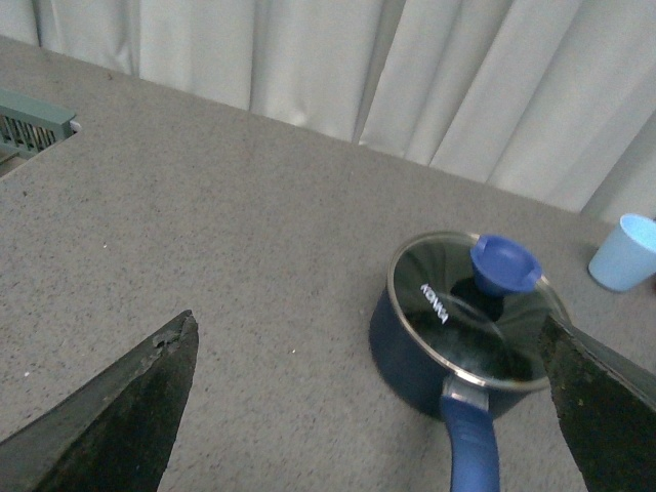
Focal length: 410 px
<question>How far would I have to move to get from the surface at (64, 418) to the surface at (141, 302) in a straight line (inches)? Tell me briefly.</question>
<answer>It's about 13.4 inches.</answer>
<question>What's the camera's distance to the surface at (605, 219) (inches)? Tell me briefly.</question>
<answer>Around 27.0 inches.</answer>
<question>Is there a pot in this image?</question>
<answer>yes</answer>
